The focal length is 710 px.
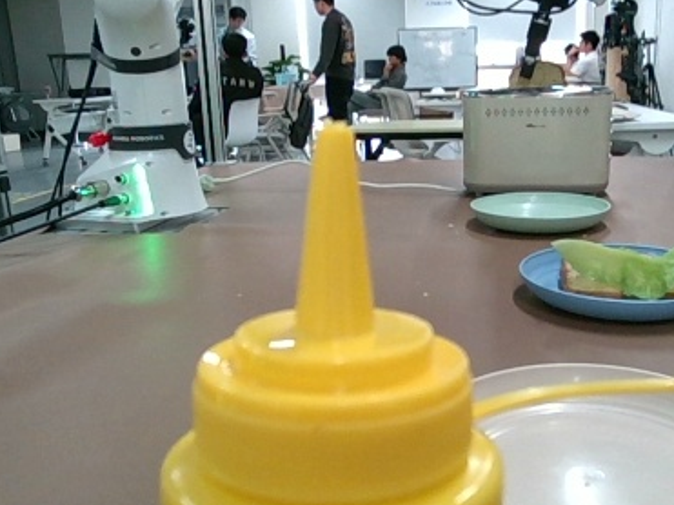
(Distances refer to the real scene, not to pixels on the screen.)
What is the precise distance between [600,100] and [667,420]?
81.5 centimetres

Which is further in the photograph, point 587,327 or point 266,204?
point 266,204

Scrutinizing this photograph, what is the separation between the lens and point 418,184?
4.424ft

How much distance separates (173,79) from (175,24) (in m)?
0.08

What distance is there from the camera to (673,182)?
1264mm

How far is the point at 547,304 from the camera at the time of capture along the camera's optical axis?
0.66 metres

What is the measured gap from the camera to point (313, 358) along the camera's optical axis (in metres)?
0.09

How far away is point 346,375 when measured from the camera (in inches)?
3.46

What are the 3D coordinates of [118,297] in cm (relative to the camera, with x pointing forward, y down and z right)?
(75.4, 4.6, -22.5)

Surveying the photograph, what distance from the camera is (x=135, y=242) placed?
99.5cm

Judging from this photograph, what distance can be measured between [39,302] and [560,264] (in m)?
0.54

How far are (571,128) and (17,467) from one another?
0.96 meters

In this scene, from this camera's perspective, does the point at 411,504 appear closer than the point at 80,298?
Yes

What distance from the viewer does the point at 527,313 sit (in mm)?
636

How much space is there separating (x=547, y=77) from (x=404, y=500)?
1.23m

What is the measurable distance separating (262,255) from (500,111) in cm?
50.2

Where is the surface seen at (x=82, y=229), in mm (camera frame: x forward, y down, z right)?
(1089, -34, -378)

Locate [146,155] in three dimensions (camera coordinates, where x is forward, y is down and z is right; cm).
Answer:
(109.9, -14.8, -28.8)

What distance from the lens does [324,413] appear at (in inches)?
3.35

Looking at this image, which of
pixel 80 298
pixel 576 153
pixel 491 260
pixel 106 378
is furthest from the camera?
pixel 576 153

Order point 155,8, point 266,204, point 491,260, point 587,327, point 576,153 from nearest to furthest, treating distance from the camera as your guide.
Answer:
1. point 587,327
2. point 491,260
3. point 155,8
4. point 576,153
5. point 266,204

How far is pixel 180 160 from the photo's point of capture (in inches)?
44.29

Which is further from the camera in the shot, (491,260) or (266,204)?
(266,204)
